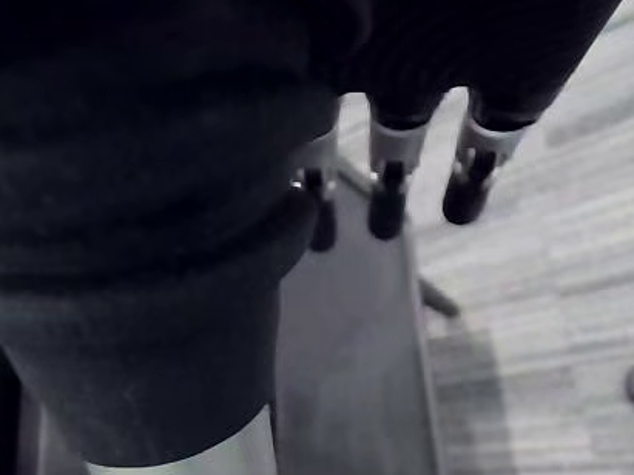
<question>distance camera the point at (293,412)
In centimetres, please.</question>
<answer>Maybe 26.6 cm.</answer>
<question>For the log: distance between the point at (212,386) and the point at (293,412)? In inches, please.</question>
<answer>My estimate is 7.9 in.</answer>
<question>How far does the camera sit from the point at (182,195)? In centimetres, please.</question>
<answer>The point at (182,195) sits about 6.2 cm away.</answer>
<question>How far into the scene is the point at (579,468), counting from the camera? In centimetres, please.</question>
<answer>Close to 51.1 cm.</answer>
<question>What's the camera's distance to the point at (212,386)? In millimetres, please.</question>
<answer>The depth is 79 mm.</answer>
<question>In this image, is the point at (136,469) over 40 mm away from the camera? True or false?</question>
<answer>True.</answer>
